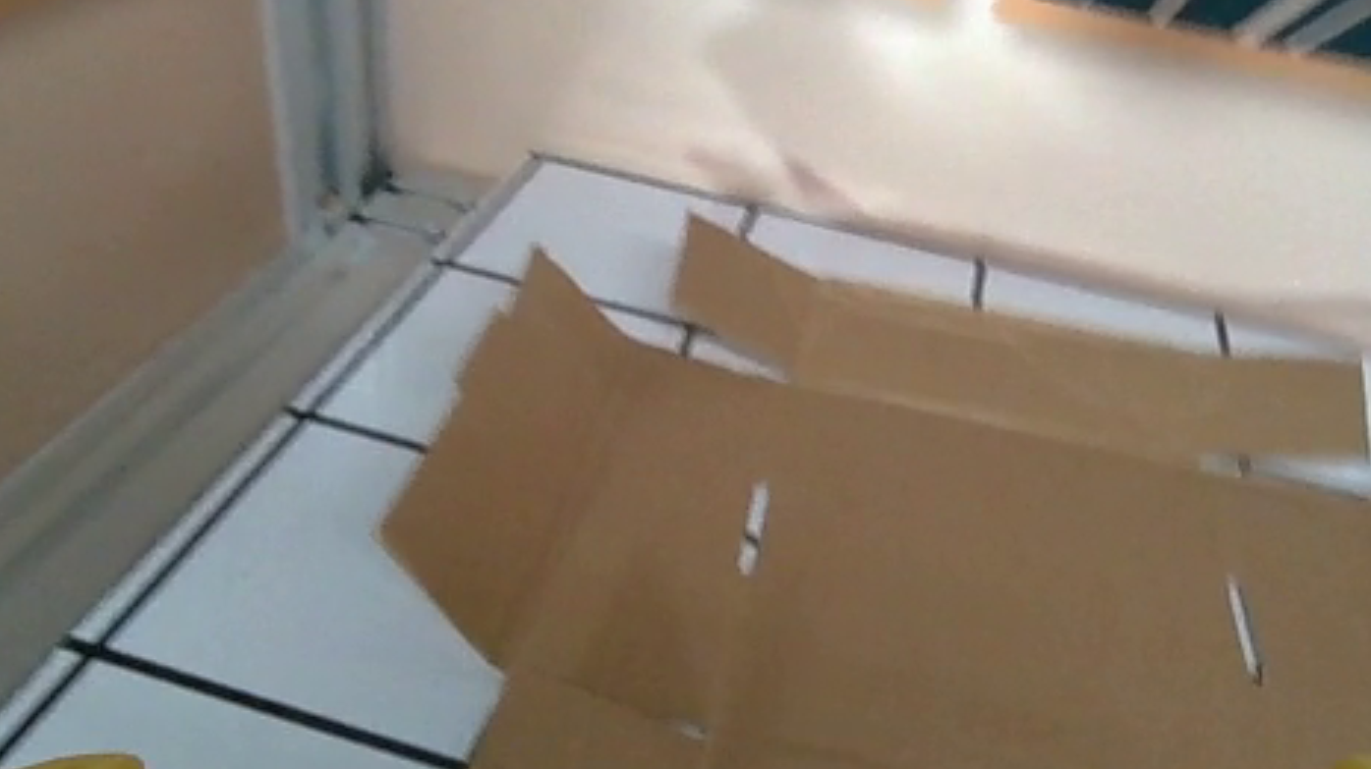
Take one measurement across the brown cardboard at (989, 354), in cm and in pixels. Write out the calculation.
True size ≈ 23.8 cm
Edges: (677, 286), (1365, 437)
Size in pixels = √((1365 − 677)² + (437 − 286)²) = 704 px
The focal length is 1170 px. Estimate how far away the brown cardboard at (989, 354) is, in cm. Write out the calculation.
Depth = focal length × true size ÷ size in pixels = 1170 × 23.8 ÷ 704 = 39.6 cm
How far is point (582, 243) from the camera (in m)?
0.466
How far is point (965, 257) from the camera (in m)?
0.495
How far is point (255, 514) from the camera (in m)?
0.328
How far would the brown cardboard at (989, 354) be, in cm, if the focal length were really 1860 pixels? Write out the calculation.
Depth = focal length × true size ÷ size in pixels = 1860 × 23.8 ÷ 704 = 62.9 cm
